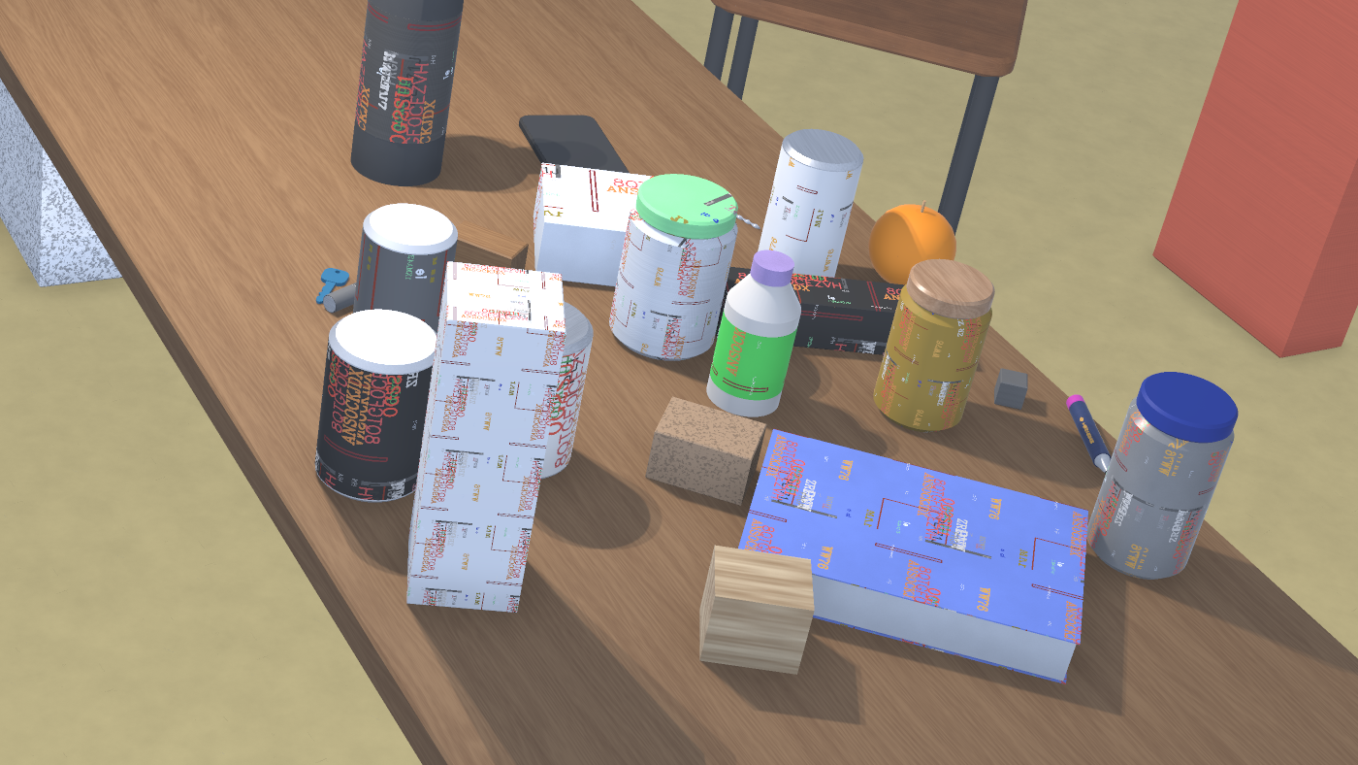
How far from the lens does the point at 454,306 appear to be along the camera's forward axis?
1.289 meters

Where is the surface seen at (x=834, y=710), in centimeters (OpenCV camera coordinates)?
(9.7, 20.4, 137.7)

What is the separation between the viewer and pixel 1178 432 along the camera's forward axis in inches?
58.46

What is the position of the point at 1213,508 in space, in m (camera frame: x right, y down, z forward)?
(0.736, 0.173, 3.047)

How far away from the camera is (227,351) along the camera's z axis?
158.7cm

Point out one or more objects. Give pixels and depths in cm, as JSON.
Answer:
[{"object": "bottle", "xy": [756, 338], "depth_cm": 160.0}, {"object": "jar", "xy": [1162, 475], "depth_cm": 150.1}]

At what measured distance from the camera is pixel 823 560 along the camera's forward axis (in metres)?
1.446

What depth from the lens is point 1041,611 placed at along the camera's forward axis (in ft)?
4.732

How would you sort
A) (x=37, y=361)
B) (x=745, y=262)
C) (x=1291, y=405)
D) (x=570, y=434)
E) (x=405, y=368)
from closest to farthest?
1. (x=405, y=368)
2. (x=570, y=434)
3. (x=745, y=262)
4. (x=37, y=361)
5. (x=1291, y=405)

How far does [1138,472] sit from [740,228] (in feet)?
1.607

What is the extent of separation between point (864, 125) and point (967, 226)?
1.148 ft

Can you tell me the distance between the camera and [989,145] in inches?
153.38

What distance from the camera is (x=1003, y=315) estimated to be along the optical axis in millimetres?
3392

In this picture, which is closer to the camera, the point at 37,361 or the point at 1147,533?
the point at 1147,533

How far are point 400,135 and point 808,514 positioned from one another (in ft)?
1.755

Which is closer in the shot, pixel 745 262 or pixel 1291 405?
pixel 745 262

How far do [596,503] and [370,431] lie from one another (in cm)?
17.2

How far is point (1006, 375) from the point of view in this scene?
67.37 inches
